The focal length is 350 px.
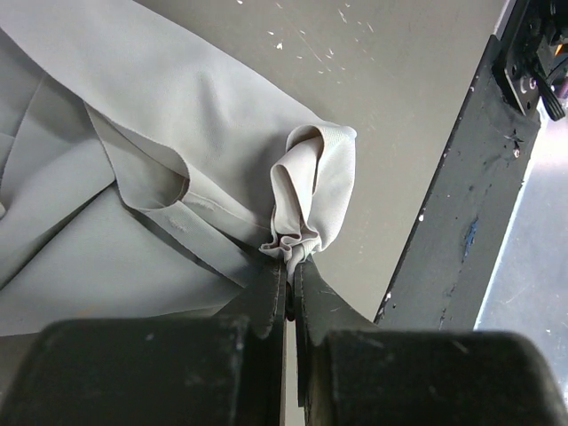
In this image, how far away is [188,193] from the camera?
0.104 metres

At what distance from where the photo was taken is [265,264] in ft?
0.408

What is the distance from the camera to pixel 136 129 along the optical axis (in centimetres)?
9.9

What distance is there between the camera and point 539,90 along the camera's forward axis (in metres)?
0.279

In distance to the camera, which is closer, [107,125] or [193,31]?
[107,125]

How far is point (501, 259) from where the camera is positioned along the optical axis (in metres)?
0.291

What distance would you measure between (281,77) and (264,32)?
0.018m

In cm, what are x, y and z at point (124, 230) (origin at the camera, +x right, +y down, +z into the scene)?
(-4.8, 0.5, 10.1)

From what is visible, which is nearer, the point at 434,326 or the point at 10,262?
the point at 434,326

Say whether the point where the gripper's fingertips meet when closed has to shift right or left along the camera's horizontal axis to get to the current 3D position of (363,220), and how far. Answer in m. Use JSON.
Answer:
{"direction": "right", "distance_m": 0.039}

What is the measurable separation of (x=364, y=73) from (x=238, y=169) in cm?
9.5

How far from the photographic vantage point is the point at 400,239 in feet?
0.685

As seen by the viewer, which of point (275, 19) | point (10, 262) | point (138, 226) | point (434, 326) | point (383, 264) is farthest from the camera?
point (383, 264)

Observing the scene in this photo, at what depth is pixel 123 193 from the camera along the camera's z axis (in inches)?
3.83

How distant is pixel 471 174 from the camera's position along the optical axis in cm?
24.9

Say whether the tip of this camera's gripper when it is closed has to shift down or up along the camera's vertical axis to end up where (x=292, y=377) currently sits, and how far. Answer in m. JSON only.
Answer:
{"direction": "down", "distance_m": 0.037}

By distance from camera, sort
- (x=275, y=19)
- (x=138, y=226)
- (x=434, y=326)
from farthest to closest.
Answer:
1. (x=275, y=19)
2. (x=138, y=226)
3. (x=434, y=326)

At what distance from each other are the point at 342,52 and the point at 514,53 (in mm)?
173

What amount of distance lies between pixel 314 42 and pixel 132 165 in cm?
9.9

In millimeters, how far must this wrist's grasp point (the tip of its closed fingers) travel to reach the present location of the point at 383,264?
76

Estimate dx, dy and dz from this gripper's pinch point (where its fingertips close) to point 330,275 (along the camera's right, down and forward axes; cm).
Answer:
(2.0, 1.2, 2.7)

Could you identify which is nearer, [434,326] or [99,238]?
[434,326]

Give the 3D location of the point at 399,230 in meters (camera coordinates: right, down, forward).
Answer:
(0.067, 0.010, 0.207)

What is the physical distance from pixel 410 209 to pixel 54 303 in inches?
7.26

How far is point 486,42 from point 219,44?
21.4cm

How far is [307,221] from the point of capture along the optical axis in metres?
0.128

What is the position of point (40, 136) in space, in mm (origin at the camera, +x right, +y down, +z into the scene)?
(-68, -21, 95)
